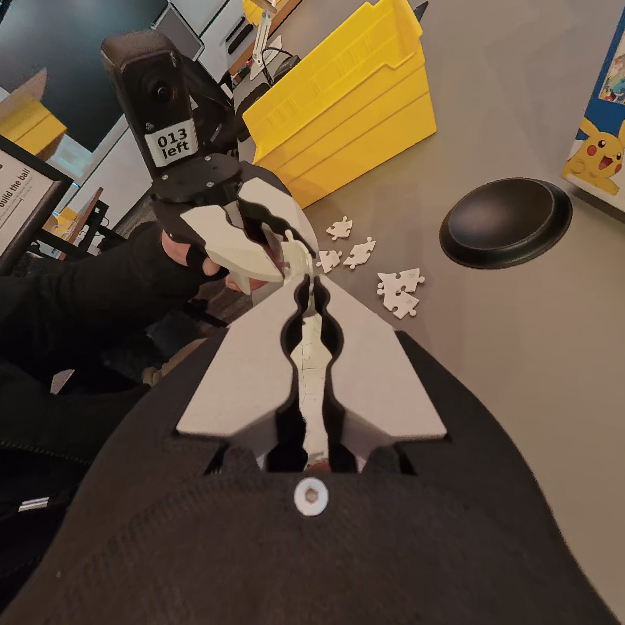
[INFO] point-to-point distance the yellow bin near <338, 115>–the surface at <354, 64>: 20 cm
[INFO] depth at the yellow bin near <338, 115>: 30 cm
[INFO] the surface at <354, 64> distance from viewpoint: 42 cm
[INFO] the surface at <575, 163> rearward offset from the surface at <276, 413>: 12 cm
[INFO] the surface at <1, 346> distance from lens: 32 cm
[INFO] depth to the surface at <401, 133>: 33 cm
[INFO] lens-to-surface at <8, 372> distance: 28 cm
